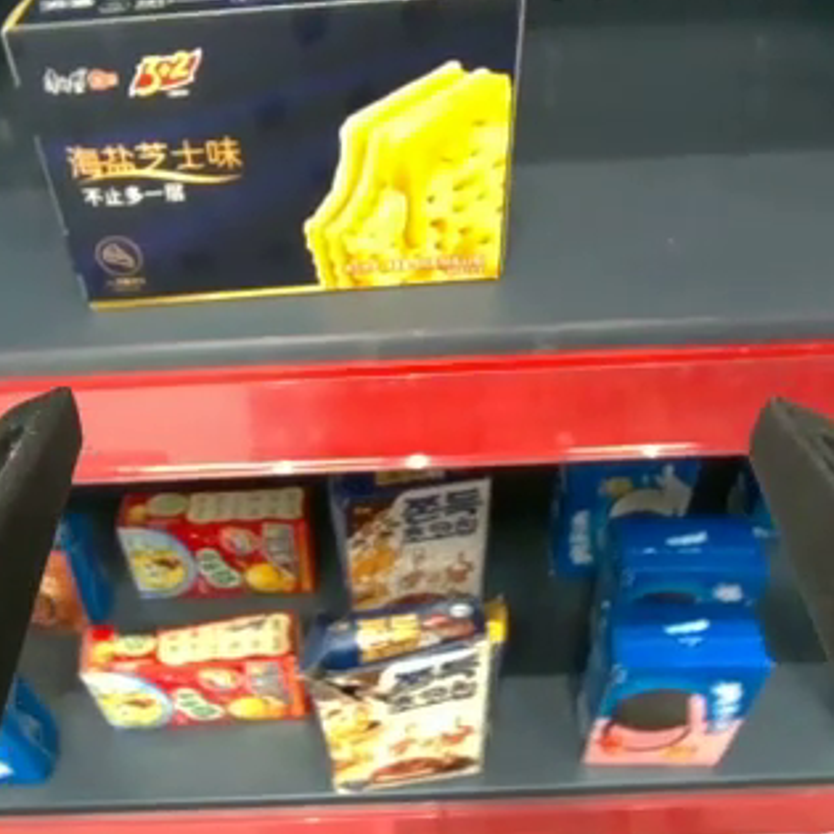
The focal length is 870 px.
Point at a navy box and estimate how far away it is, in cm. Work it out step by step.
Pixel: (268, 117)
Edges: (38, 144), (509, 144)
Size in pixels = 509 - 38 = 471 px
Actual size ≈ 15.4 cm
Distance from the camera = focal length · actual size / size in pixels = 870 · 15.4 / 471 = 28.4 cm
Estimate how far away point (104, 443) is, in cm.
30.7
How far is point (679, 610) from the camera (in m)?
0.554
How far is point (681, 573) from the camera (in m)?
0.552
